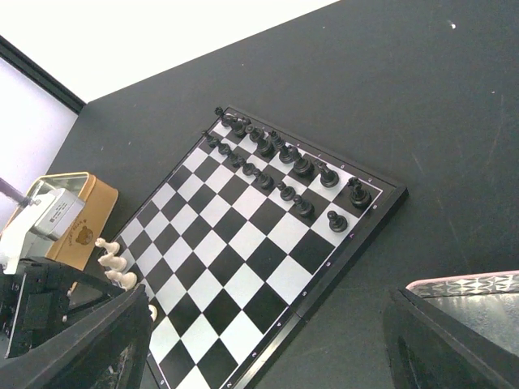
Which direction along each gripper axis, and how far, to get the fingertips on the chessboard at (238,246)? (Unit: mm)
It's 24 millimetres left, 115 millimetres down and 194 millimetres forward in the gripper's frame.
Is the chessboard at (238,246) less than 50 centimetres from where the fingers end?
Yes.
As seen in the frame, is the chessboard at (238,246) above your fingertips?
Yes.
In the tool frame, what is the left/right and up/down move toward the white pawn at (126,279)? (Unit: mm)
To line the gripper up with the white pawn at (126,279) in its own frame, it should move 155 millimetres left and 174 millimetres down.
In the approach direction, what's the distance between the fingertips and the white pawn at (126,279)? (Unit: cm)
Around 20.9 centimetres forward.
